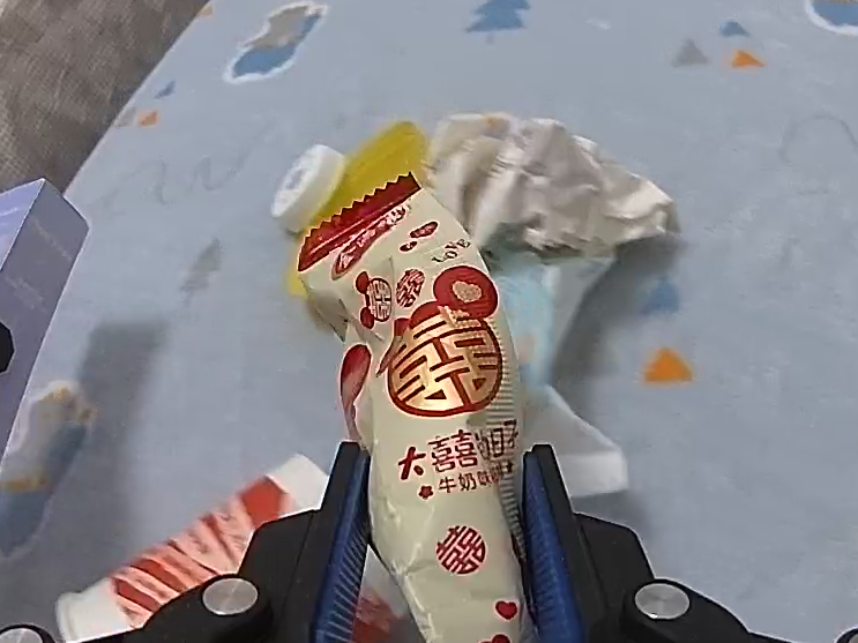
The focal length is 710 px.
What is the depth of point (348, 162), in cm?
29.4
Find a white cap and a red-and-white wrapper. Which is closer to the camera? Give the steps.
White cap: pixel (319, 167), depth: about 28.9 cm
Red-and-white wrapper: pixel (389, 271), depth: about 12.9 cm
Compare the depths: 12.9 < 28.9
Answer: red-and-white wrapper
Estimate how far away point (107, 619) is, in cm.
14.4
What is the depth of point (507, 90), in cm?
33.4
